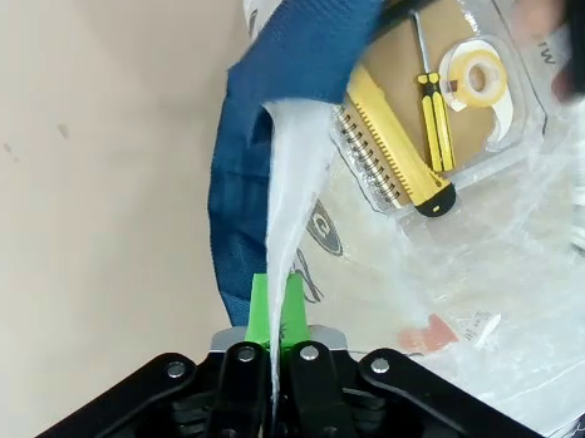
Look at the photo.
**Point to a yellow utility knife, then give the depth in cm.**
(402, 148), 34cm

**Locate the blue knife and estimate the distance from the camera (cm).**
not found

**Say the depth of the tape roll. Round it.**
36cm

